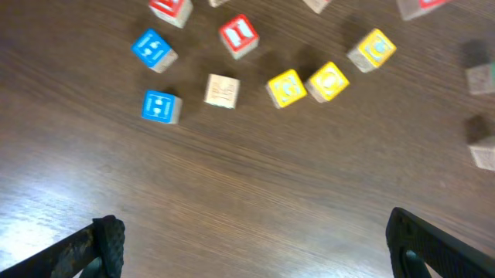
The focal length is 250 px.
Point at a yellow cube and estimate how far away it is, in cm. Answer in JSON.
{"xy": [286, 89], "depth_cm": 26.3}
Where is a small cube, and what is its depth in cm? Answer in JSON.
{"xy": [162, 105], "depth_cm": 26.1}
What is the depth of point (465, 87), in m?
0.297
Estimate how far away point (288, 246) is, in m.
0.305
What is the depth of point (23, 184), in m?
0.294
